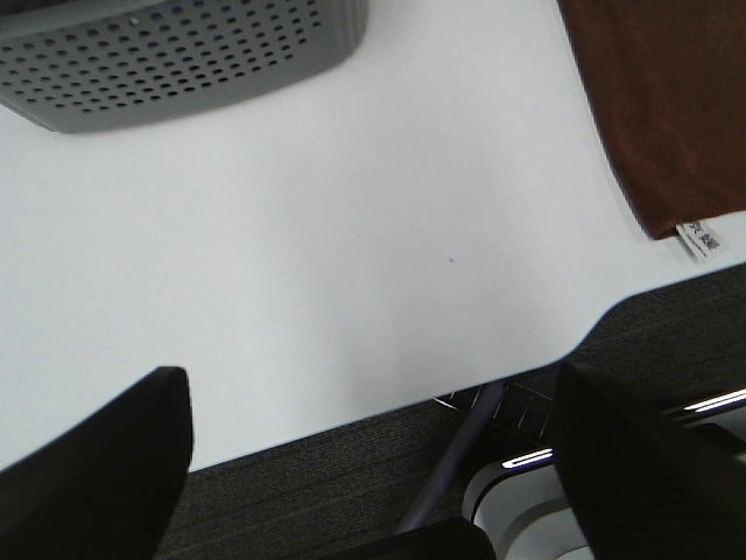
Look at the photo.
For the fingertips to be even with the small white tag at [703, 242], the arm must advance 22.3 centimeters.
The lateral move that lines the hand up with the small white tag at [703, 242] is 20.2 centimeters to the right.
